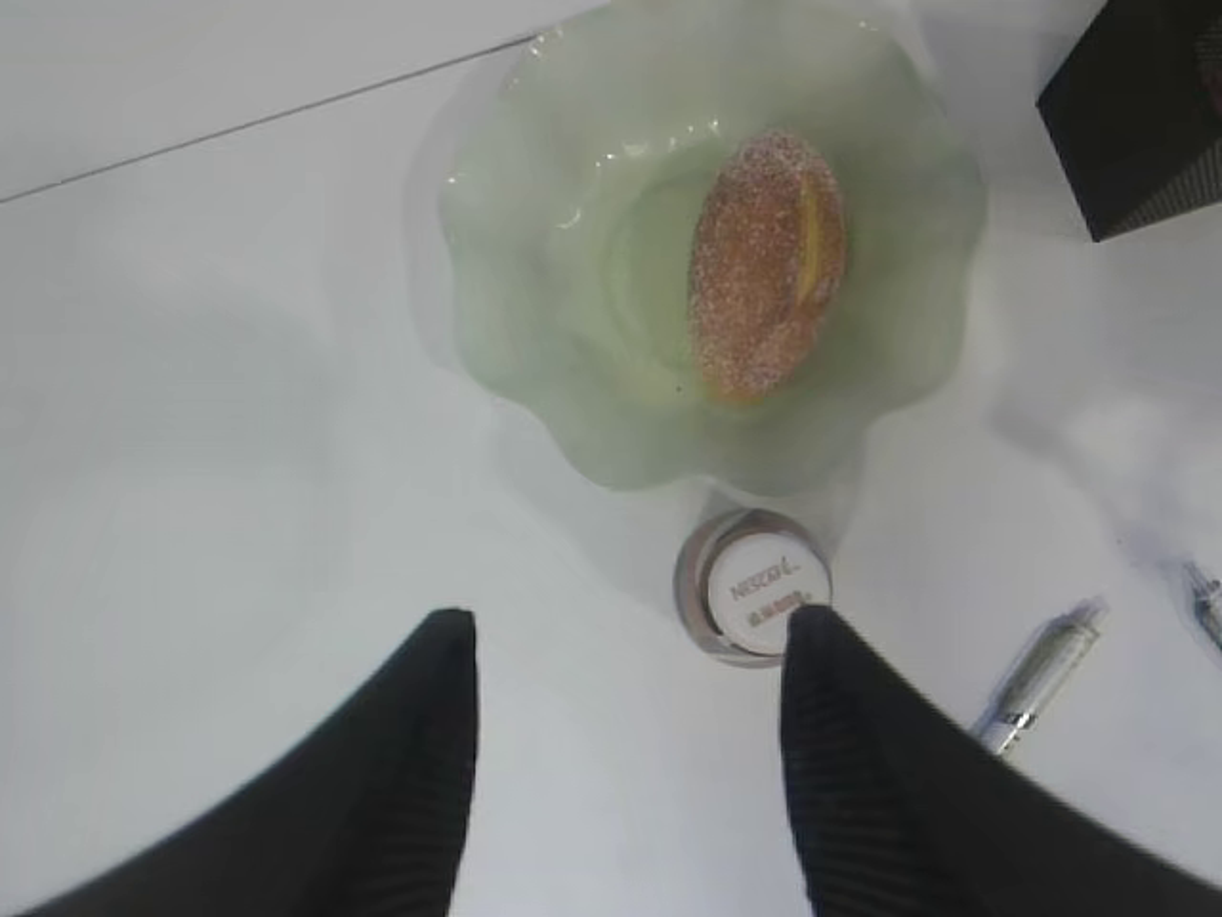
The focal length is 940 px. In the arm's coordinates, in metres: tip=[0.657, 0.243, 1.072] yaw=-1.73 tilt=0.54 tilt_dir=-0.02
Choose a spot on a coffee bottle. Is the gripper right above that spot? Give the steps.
Coffee bottle: at (755, 585)
Spot straight below the gripper: (670, 615)
Offset right in the image ≈ 0.024 m
Offset up in the image ≈ 0.011 m
Image right, in the arm's axes = (cos(yaw), sin(yaw)) = (cos(-1.73), sin(-1.73)) = (-0.159, -0.987)
Image up, in the arm's axes = (-sin(yaw), cos(yaw)) = (0.987, -0.159)
Move = offset right × image right + offset up × image up = 0.024 × (-0.159, -0.987) + 0.011 × (0.987, -0.159) = (0.007, -0.025) m
Target = tip + move = (0.657, 0.243) + (0.007, -0.025) = (0.664, 0.218) m
Distance to move = √(0.007² + (-0.025)²) = 0.026 m
Lined up (within 0.02 m)? 0.026 ≥ 0.02, so no
